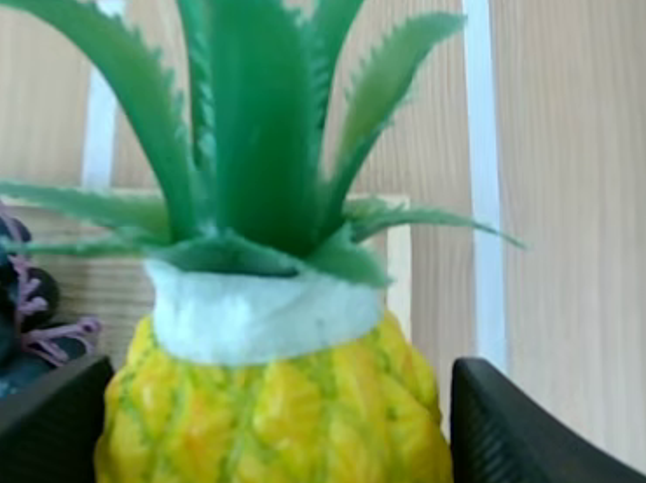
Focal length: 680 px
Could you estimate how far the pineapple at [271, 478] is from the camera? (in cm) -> 9.2 cm
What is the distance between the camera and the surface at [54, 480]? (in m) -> 0.104 m
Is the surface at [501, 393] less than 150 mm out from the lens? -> yep
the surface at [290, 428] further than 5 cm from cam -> yep
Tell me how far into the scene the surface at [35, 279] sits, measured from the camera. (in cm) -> 23.3 cm
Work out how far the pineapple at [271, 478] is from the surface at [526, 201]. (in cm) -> 21.7 cm
